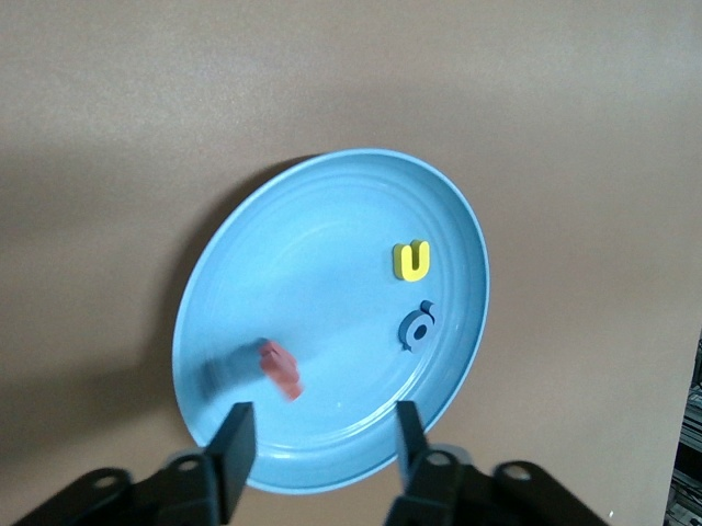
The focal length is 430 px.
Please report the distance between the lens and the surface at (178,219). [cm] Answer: Close to 19.1 cm.
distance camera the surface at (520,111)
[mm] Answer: Roughly 288 mm from the viewpoint.
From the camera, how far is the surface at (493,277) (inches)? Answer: Around 12.4 in.
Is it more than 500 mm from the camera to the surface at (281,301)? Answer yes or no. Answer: no
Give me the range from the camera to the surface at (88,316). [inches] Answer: Roughly 7.2 in from the viewpoint.
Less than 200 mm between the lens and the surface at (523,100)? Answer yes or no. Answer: no
